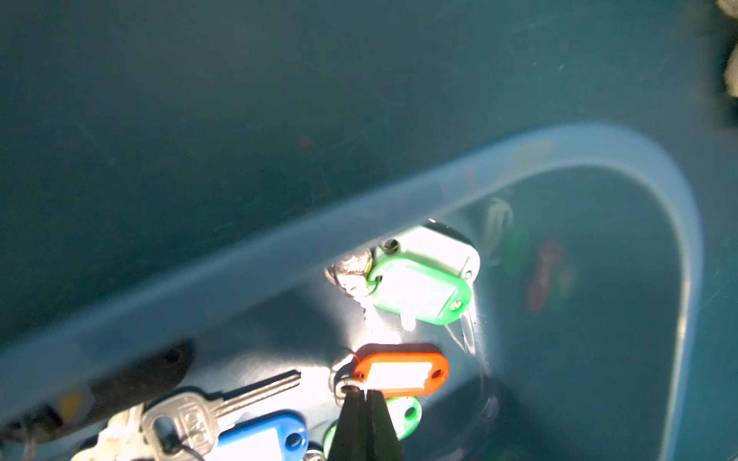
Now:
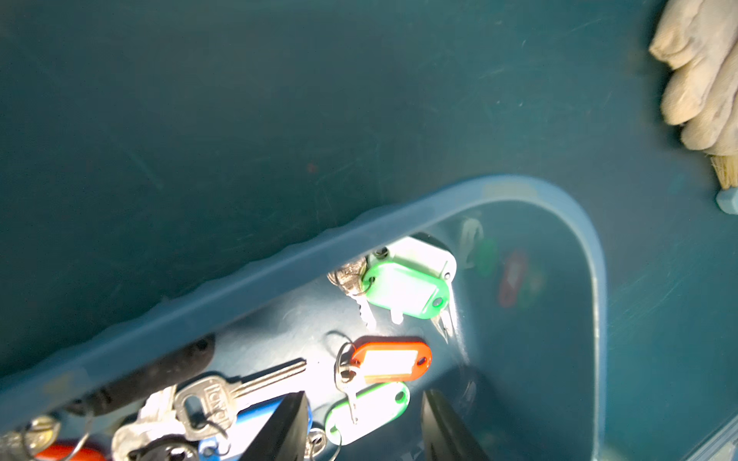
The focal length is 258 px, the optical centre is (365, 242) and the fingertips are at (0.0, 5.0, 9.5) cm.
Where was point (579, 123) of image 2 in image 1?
[628, 93]
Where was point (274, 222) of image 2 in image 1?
[259, 208]
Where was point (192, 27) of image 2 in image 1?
out of view
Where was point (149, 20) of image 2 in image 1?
out of view
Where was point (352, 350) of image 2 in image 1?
[355, 361]
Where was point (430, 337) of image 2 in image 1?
[446, 346]
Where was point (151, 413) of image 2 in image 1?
[113, 437]
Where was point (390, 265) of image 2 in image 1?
[401, 262]
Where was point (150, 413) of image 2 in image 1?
[112, 437]
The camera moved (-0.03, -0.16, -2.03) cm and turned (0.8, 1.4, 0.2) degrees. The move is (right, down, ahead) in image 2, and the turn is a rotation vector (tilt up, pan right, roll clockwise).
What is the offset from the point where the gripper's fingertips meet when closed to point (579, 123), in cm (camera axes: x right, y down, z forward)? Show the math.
In image 1: (628, 93)
Lens distortion: small
Without the rotation = (628, 93) rotated by (-0.8, -1.4, -0.2) degrees = (613, 100)
Shift in x = 613 - 579 = 34 px
Pixels from centre = 613 - 365 = 248 px
Depth = (focal length * move right - pixels from centre * move ahead) / shift = (258 * (-0.03) - 248 * (-2.03)) / 34 = (-7.74 - (-503.44)) / 34 = 495.7 / 34 = 14.6 cm
Right of the camera ≈ 12.1 cm
Down from the camera ≈ -6.3 cm
Offset = (right, down, depth) - fingertips = (12.1, -6.3, 14.6) - (0.0, 5.0, 9.5) = (12.1, -11.3, 5.1) cm
Between the fingers? no
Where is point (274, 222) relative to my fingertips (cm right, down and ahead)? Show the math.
In image 1: (259, 208)
Lens distortion: small
Without the rotation = (259, 208) rotated by (-0.8, -1.4, -0.2) degrees = (252, 212)
Shift in x = 252 - 274 = -22 px
Pixels from centre = 252 - 365 = -113 px
Depth = (focal length * move right - pixels from centre * move ahead) / shift = (258 * (-0.03) - (-113) * (-2.03)) / (-22) = (-7.74 - 229.39) / (-22) = -237.13 / (-22) = 10.8 cm
Right of the camera = (x - centre x) * depth / focal length = (274 - 365) * 10.8 / 258 = -3.8 cm
Down from the camera = (y - centre y) * depth / focal length = (222 - 242) * 10.8 / 258 = -0.8 cm
Offset = (right, down, depth) - fingertips = (-3.8, -0.8, 10.8) - (0.0, 5.0, 9.5) = (-3.8, -5.8, 1.3) cm
Between the fingers? no
